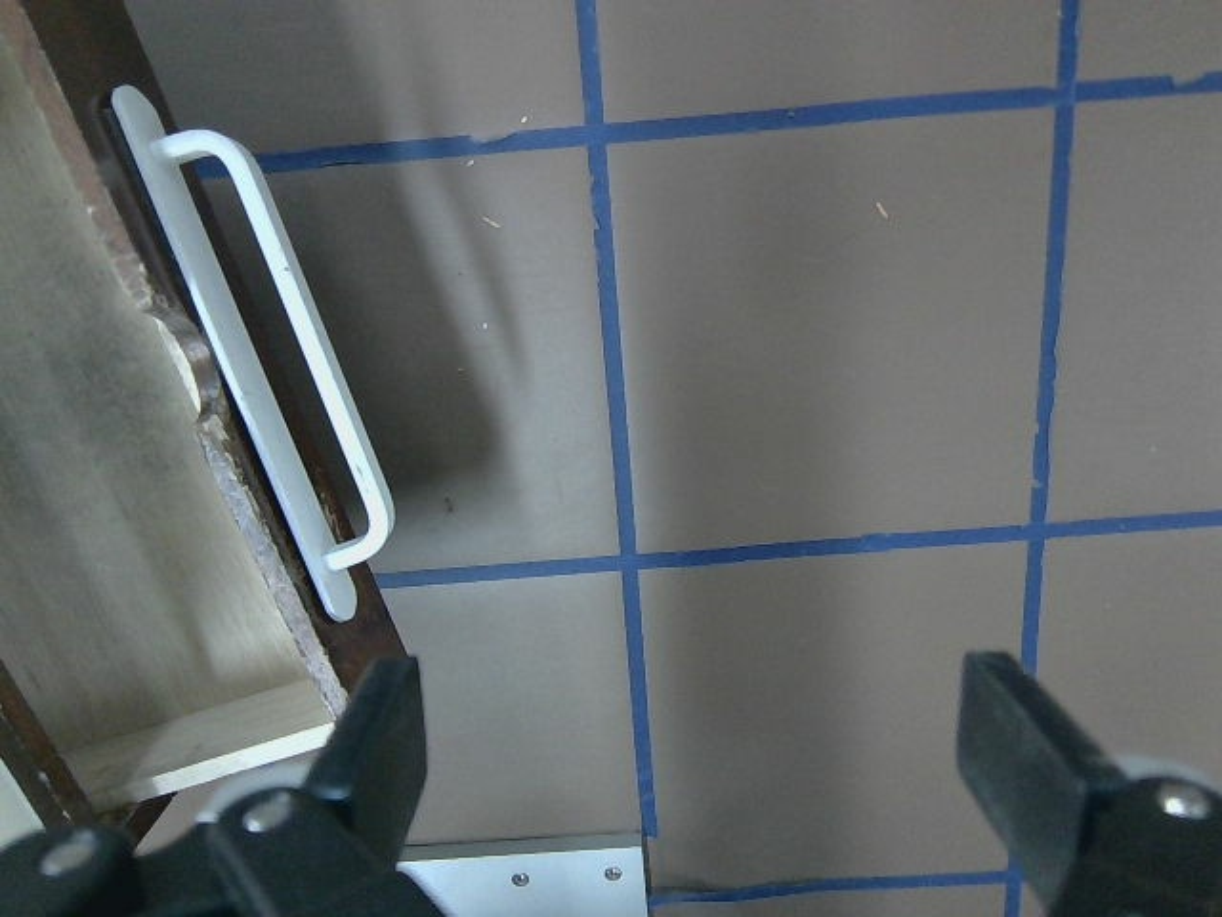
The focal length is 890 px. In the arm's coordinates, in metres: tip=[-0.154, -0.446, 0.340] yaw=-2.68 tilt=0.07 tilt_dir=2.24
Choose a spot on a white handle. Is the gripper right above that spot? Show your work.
White handle: at (159, 153)
Spot straight below the gripper: (651, 355)
Gap right in the image ≈ -0.169 m
Gap up in the image ≈ 0.100 m
Image right, in the arm's axes = (cos(yaw), sin(yaw)) = (cos(-2.68), sin(-2.68)) = (-0.895, -0.445)
Image up, in the arm's axes = (-sin(yaw), cos(yaw)) = (0.445, -0.895)
Move = gap right * image right + gap up * image up = -0.169 * (-0.895, -0.445) + 0.100 * (0.445, -0.895) = (0.196, -0.014) m
New position = tip + move = (-0.154, -0.446) + (0.196, -0.014) = (0.042, -0.460) m
Length of the move = sqrt(0.196^2 + (-0.014)^2) = 0.196 m
Lined up (within 0.02 m)? 0.196 >= 0.02, so no
